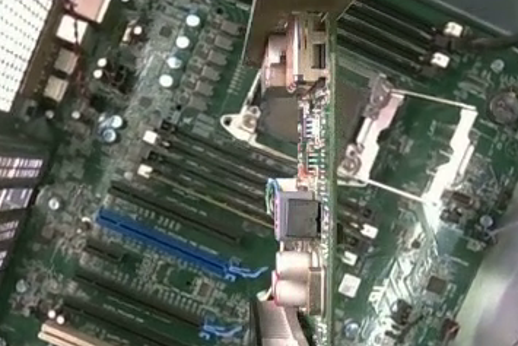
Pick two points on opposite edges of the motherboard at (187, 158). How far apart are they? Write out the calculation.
Physical size ≈ 30.4 cm
Endpoints: (30, 101), (477, 264)
Size in pixels = √((477 − 30)² + (264 − 101)²) = 476 px
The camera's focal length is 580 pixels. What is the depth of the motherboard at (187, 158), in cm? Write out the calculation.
Depth = focal length × physical size ÷ size in pixels = 580 × 30.4 ÷ 476 = 37.0 cm
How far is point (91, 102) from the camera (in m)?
0.360
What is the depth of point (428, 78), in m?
0.363
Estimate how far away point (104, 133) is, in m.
0.360
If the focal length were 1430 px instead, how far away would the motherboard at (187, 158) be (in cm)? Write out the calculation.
Depth = focal length × physical size ÷ size in pixels = 1430 × 30.4 ÷ 476 = 91.3 cm
